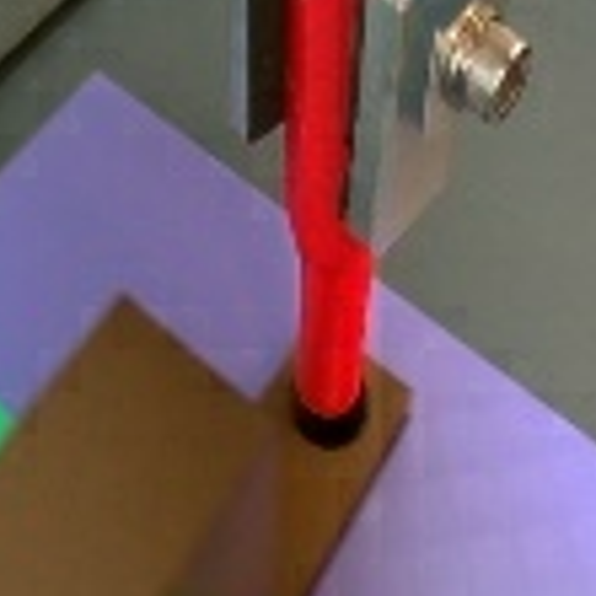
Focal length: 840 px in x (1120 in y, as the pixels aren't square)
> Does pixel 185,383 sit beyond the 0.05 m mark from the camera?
Yes.
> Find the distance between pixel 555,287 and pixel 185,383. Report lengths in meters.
0.211 m or so.
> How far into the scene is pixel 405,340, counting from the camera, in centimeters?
It's roughly 22.6 cm from the lens.
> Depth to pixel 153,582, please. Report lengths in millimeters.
About 110 mm from the camera.
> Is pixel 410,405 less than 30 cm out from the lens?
Yes.
